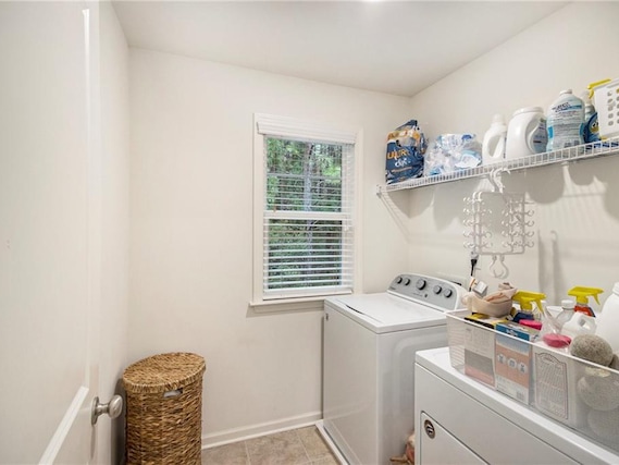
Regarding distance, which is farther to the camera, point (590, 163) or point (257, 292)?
point (257, 292)

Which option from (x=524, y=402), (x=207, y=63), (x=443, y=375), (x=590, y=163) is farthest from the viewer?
(x=207, y=63)

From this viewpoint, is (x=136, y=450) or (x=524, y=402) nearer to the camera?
(x=524, y=402)

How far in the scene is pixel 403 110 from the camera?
8.48 feet

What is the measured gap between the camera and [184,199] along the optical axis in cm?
202

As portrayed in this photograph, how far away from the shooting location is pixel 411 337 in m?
1.65

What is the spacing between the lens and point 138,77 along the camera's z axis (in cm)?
193

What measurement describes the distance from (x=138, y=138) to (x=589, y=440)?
235 centimetres

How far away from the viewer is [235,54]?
1995 millimetres

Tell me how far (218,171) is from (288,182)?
1.63ft

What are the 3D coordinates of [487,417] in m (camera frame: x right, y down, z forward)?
(0.56, 0.58, 0.98)

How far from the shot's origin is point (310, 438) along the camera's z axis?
85.1 inches

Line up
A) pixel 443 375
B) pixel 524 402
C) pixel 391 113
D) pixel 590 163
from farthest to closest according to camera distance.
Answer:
pixel 391 113
pixel 590 163
pixel 443 375
pixel 524 402

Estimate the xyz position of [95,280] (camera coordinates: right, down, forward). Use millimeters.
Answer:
(-639, 143, 957)

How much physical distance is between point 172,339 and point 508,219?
2087 millimetres

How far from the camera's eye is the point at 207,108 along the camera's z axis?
207 cm

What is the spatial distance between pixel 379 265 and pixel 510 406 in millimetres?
1589

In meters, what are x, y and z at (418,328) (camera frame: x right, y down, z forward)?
(0.58, 0.51, 1.66)

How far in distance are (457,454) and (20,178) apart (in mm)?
1400

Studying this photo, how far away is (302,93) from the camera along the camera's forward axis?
228 centimetres

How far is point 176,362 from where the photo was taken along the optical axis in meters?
1.84

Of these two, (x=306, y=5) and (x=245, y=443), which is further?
(x=245, y=443)

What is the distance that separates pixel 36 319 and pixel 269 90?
201cm
